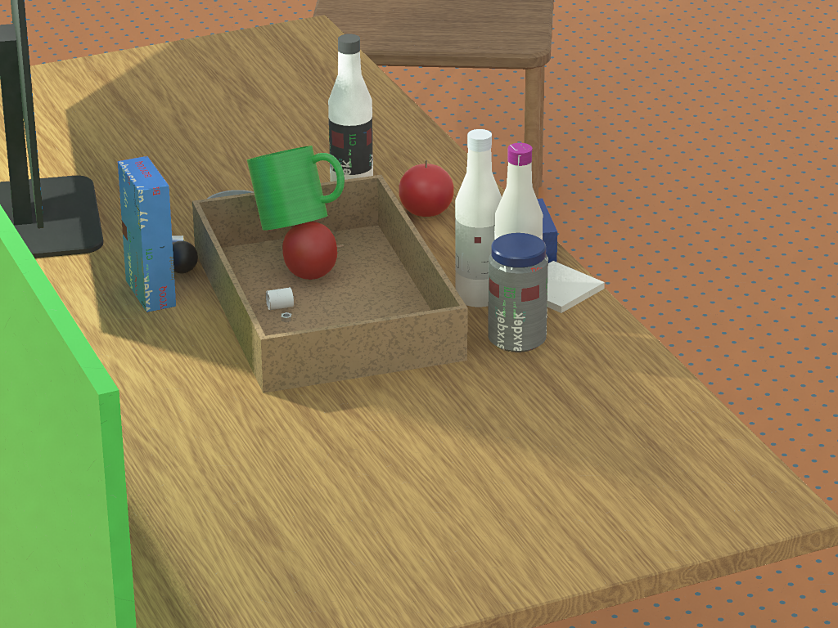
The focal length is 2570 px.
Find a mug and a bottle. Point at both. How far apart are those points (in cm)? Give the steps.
Mug: pixel (291, 186), depth ~ 331.0 cm
Bottle: pixel (350, 114), depth ~ 348.9 cm
Offset across the image ~ 12.8 cm
Depth offset = 348.9 - 331.0 = 17.9 cm
Total distance = sqrt(offset across the image**2 + depth offset**2) = sqrt(12.8**2 + 17.9**2) = 22.0 cm
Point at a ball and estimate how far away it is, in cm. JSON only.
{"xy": [184, 257], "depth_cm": 334.9}
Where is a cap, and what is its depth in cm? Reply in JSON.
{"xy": [279, 298], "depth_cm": 327.1}
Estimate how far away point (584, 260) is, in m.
4.855
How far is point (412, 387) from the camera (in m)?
3.124
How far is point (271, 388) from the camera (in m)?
3.114
